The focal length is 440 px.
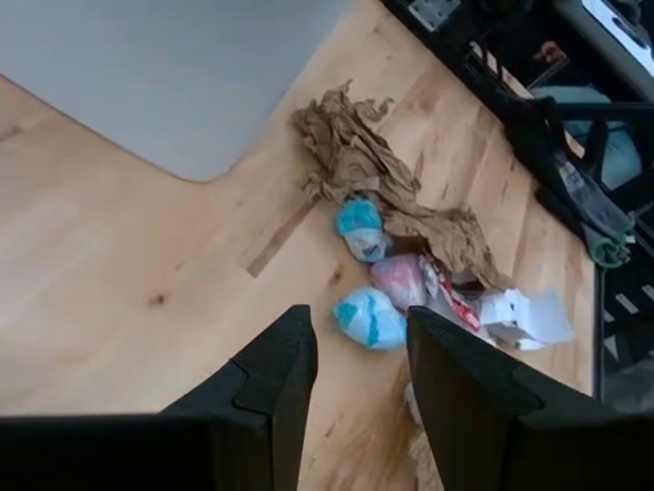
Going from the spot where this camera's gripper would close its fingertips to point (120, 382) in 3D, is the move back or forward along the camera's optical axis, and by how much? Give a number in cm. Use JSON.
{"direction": "forward", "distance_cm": 13.1}

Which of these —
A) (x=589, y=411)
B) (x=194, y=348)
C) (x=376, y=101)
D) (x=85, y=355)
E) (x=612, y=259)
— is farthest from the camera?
(x=612, y=259)

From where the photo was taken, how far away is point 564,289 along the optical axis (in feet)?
1.794

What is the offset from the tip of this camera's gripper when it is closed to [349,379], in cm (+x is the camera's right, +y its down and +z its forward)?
(0.7, 7.7, 21.1)

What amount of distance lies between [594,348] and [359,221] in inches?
14.07

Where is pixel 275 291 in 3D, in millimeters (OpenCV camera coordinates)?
(-38, 33, 322)

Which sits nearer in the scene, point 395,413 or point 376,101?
point 395,413

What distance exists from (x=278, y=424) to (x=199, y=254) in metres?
0.252

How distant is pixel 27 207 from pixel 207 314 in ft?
0.404

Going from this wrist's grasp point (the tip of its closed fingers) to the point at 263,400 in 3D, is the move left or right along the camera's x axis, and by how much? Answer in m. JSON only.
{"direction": "left", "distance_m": 0.018}

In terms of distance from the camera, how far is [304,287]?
0.338 metres

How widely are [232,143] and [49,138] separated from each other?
0.118 meters

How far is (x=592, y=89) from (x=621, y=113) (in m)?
0.465

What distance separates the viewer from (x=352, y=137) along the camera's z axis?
396mm

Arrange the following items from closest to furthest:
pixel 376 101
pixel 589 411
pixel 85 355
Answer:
pixel 589 411 → pixel 85 355 → pixel 376 101

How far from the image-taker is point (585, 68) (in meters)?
1.004

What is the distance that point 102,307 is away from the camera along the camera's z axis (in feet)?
0.833

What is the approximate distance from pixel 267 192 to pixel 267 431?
31.3 cm

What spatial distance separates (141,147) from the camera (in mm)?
315

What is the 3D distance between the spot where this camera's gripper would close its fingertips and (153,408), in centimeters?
18.5

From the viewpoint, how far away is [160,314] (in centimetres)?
27.0

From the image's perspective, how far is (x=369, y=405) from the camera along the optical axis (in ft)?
1.051

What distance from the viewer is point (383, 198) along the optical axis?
1.263 ft

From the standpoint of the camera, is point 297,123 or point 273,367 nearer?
point 273,367

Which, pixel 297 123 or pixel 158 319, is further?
pixel 297 123

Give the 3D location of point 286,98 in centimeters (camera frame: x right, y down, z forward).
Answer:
(-3.9, -14.1, 42.7)

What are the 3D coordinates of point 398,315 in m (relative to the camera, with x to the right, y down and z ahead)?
(0.054, 0.054, 0.338)
